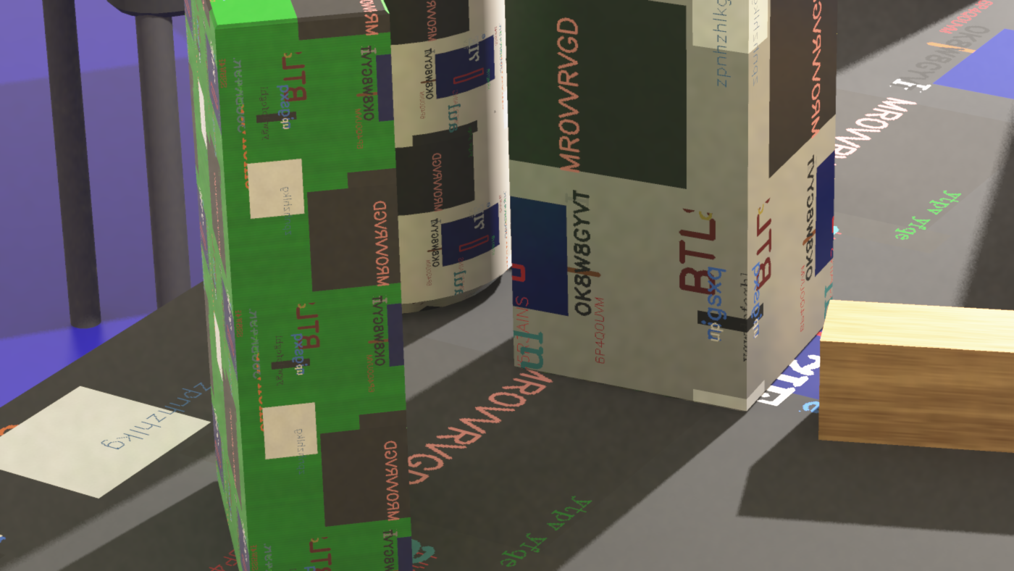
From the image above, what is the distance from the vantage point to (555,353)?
3.231 ft

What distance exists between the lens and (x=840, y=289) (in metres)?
1.04

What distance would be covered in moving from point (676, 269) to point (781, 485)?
0.236ft

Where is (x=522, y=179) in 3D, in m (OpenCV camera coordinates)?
(0.004, -0.030, 0.966)

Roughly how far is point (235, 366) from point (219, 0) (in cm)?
9.2

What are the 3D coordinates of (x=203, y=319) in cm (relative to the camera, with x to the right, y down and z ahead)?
(-9.2, 1.0, 102.9)

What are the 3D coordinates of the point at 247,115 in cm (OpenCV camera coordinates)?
(-6.1, -4.0, 79.9)

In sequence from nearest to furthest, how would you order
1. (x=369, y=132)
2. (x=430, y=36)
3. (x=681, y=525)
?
(x=369, y=132)
(x=681, y=525)
(x=430, y=36)

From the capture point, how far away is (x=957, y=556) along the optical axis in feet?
2.91

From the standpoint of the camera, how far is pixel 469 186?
39.97 inches

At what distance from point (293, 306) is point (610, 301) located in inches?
6.63

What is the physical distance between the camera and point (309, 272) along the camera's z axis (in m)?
0.82

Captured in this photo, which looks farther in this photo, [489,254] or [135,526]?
[489,254]

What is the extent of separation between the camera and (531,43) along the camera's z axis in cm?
94.7

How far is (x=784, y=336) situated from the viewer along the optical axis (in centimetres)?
98.2

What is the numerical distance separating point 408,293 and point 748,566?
17.9 centimetres

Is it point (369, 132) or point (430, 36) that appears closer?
point (369, 132)

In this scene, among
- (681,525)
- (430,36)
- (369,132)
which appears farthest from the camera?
(430,36)

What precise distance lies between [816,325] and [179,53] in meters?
2.75

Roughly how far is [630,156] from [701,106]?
0.093 feet

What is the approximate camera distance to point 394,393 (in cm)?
83.7

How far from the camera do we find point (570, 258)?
96.9 cm
